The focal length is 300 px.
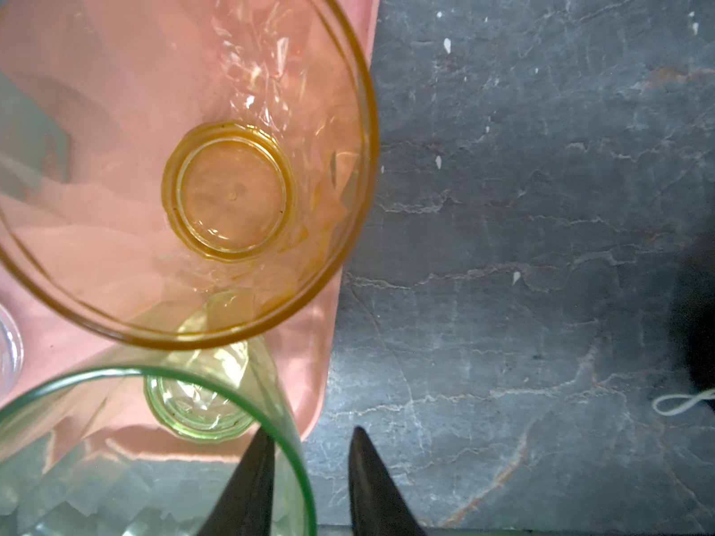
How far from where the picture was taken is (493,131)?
7.17 inches

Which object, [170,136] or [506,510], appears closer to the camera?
[170,136]

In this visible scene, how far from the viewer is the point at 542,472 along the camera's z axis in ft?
0.704

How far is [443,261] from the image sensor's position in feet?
0.595

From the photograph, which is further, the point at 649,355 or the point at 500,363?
the point at 649,355

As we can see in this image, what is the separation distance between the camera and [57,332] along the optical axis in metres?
0.125

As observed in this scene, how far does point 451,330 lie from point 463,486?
9.5cm

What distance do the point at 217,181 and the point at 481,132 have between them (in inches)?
5.73

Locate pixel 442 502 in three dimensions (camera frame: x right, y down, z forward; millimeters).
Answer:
(51, 136, 197)

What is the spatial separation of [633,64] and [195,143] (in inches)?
9.85

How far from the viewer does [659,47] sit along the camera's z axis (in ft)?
0.675

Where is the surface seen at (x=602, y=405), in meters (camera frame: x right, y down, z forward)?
(0.155, 0.083, 0.222)

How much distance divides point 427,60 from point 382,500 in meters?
0.184

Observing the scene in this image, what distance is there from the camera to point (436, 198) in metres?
0.176

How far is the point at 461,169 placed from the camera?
179mm

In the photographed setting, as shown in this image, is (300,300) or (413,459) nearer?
(300,300)

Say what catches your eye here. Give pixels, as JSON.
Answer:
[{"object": "short amber glass", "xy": [161, 171]}, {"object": "green glass", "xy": [119, 450]}]

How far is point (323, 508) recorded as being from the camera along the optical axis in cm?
17.5
